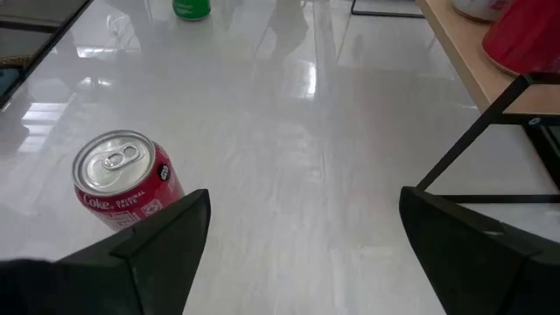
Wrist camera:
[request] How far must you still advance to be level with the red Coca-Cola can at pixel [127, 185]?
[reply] 7 cm or so.
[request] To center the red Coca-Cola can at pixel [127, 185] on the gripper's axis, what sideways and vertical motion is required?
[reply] In the end effector's frame, pointing the fingers straight at the red Coca-Cola can at pixel [127, 185] calls for a shift of 11 cm to the left and 3 cm down.
